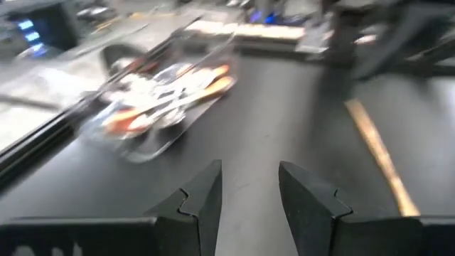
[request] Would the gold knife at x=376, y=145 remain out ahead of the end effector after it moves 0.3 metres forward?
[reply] no
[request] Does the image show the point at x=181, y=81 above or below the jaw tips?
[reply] In the image, the point at x=181, y=81 is above the jaw tips.
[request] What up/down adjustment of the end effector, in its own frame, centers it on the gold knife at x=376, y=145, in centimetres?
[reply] You'd move 5.4 centimetres down.
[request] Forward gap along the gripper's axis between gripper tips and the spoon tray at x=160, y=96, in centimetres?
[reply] 24.9 centimetres in the pointing direction.
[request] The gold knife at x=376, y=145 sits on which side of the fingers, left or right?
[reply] That's right.
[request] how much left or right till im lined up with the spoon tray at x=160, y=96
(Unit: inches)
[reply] My estimate is 4.6 inches left.
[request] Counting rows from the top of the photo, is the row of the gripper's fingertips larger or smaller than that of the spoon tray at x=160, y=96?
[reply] The row number is larger for the gripper's fingertips.
